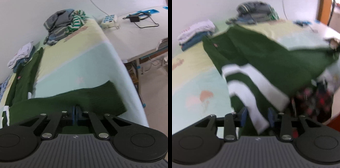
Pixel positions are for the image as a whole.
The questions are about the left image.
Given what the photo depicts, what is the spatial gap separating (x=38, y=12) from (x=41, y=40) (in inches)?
9.82

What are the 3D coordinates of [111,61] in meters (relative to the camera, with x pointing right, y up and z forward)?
(0.059, 0.049, 0.197)

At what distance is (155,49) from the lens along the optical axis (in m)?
0.300

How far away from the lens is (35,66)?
375mm

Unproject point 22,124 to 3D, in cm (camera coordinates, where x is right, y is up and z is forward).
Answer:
(-4.8, -3.3, 6.0)

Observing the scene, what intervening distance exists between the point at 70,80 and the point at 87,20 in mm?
380

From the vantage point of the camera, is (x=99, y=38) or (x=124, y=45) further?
(x=124, y=45)

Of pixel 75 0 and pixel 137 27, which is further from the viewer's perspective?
pixel 75 0

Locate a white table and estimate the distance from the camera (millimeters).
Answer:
[140,32], 377 millimeters

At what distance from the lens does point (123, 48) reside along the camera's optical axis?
15.04 inches

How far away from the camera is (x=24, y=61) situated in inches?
21.52

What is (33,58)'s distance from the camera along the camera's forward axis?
17.00 inches

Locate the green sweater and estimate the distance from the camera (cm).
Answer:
(63, 100), 16.9 cm

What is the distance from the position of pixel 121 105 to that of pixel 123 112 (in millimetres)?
10

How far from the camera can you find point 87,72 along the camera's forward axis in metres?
0.213

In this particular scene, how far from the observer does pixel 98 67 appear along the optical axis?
20.4 cm

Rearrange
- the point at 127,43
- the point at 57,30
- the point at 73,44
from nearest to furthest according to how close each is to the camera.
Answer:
the point at 73,44
the point at 127,43
the point at 57,30

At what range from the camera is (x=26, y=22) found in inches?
21.47

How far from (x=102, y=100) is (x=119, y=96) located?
0.098 ft

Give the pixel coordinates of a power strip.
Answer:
(109,21)
